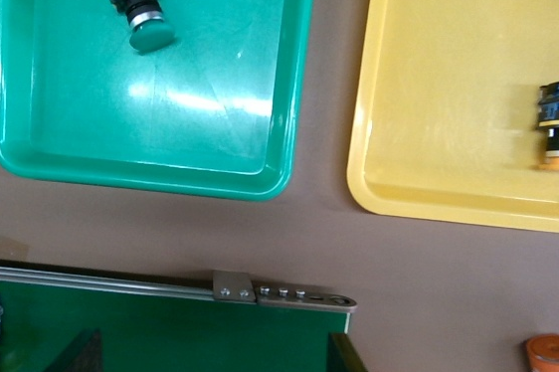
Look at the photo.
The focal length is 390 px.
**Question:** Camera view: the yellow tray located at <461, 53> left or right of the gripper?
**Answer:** right

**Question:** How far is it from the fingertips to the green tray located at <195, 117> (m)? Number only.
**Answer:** 0.227

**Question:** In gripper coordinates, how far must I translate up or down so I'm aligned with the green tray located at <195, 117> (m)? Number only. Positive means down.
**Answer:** -0.113

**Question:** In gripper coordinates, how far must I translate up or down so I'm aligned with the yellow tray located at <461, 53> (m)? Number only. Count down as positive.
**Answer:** -0.172

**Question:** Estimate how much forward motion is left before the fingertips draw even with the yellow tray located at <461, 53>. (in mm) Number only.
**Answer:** 200

